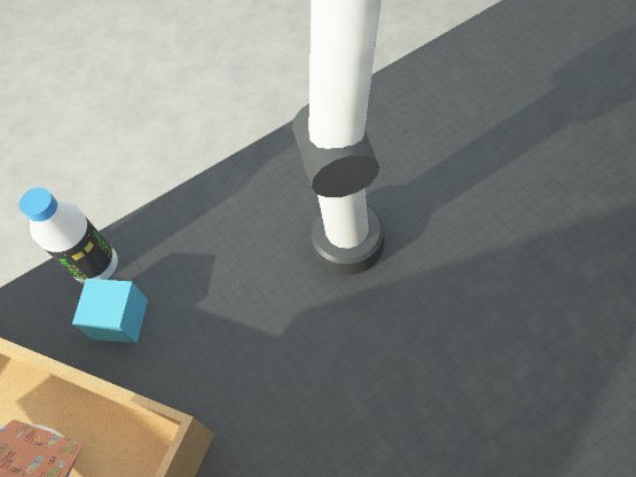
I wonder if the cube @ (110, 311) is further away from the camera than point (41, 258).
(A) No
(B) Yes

A

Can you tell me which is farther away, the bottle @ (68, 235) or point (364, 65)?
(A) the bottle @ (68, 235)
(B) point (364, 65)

A

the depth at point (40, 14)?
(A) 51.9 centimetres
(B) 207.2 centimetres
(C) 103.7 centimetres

B

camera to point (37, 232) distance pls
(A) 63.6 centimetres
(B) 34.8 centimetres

A

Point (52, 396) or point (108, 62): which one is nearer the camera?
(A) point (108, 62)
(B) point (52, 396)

B

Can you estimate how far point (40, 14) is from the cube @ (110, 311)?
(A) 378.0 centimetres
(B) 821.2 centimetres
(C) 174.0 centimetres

C

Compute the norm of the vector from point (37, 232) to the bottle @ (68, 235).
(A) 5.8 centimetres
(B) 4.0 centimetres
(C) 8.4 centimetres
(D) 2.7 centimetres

D

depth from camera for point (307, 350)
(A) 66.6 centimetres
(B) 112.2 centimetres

A

